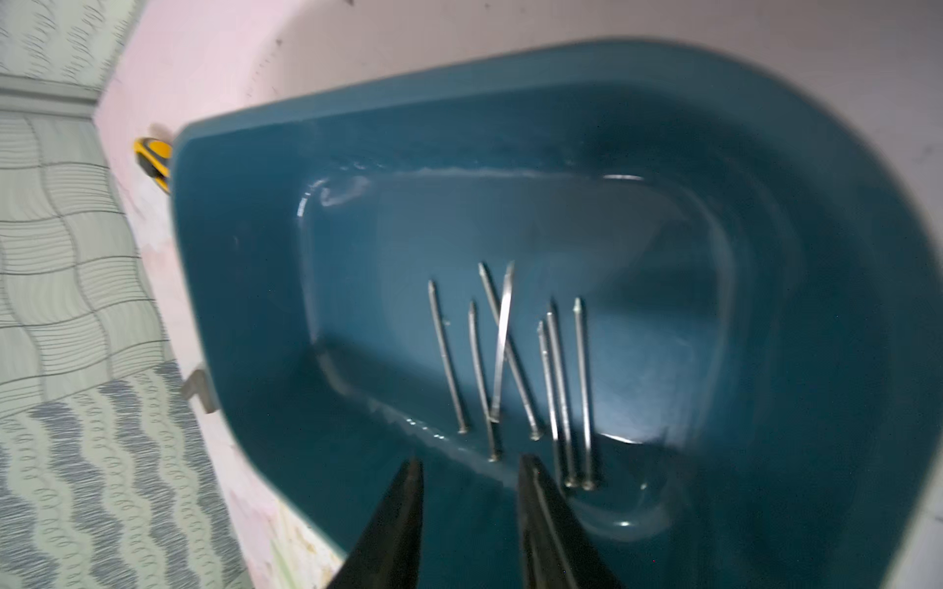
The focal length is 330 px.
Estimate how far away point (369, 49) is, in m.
0.154
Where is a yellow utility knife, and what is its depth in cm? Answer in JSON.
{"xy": [152, 150], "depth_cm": 28.3}
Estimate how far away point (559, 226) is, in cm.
12.0
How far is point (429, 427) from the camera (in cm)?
18.5
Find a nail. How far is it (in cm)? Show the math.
Pixel: (433, 299)
Opposite edges: (429, 280), (464, 433)
Size in pixels = sqrt((464 - 429)**2 + (433 - 280)**2) = 157 px
Real size ~ 7.6 cm
Distance from the camera = focal length * real size / size in pixels = 330 * 7.6 / 157 = 16.0 cm
